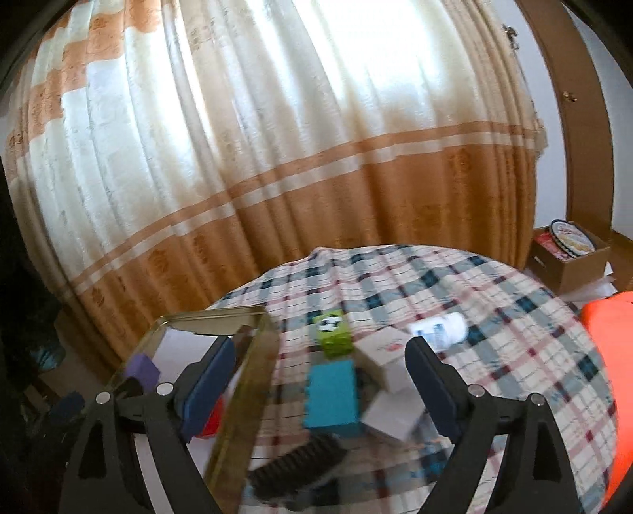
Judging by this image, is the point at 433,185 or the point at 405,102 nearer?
the point at 405,102

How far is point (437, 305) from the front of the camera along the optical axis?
0.26 metres

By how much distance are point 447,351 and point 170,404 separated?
22.5 cm

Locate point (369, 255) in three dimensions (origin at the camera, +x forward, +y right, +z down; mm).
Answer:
(392, 82, -28)

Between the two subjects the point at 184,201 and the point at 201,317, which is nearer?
the point at 201,317

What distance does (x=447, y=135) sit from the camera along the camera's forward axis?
0.55 m

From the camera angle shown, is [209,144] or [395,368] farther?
[209,144]

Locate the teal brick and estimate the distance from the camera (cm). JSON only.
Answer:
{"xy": [331, 397], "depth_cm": 17.1}

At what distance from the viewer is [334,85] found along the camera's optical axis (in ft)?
1.49

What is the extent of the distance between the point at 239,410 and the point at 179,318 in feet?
0.69

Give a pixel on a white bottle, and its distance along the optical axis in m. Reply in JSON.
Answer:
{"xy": [439, 330], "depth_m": 0.191}

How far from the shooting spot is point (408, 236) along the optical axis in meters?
0.61

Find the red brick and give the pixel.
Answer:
[214,419]

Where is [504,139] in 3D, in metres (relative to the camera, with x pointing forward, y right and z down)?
(0.456, 0.519, -0.372)

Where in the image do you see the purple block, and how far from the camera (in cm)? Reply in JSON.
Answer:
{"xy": [143, 371], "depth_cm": 20.6}

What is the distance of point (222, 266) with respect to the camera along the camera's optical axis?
25.90 inches

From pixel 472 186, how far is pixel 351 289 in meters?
0.57

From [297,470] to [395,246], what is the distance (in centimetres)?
35.5

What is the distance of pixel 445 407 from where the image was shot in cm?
6.6

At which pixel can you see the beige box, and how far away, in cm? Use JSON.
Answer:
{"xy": [386, 348], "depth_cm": 17.9}

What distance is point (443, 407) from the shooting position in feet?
0.22

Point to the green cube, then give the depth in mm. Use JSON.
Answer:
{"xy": [333, 334], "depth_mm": 234}

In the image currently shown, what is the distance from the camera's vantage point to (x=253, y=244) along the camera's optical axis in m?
0.62
